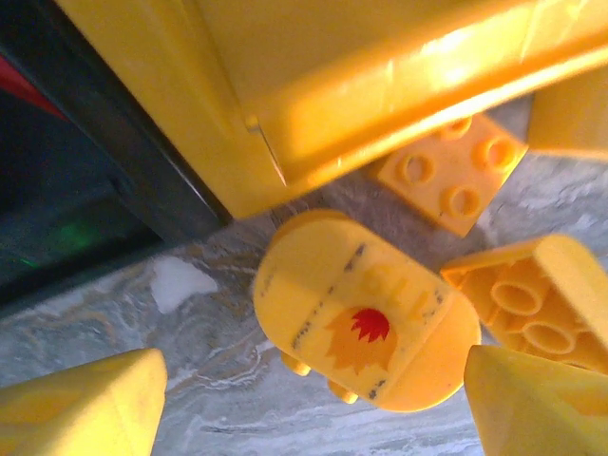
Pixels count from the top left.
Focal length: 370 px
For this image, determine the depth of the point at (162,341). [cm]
13 cm
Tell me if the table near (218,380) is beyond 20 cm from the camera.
no
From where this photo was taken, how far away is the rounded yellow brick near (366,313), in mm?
96 mm
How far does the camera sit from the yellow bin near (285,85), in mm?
73 mm
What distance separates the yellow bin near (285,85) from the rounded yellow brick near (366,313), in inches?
2 in
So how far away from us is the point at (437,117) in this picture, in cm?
8 cm
